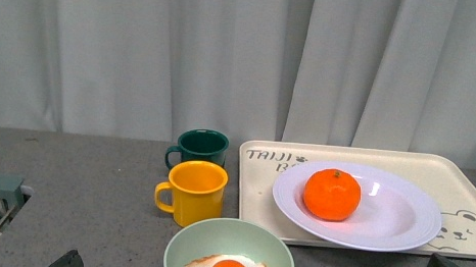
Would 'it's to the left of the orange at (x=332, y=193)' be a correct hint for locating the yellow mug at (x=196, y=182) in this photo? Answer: Yes.
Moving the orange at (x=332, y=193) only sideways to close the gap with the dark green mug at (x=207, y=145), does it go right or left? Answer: Left.
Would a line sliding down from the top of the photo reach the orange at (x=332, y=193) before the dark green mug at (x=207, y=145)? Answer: No.
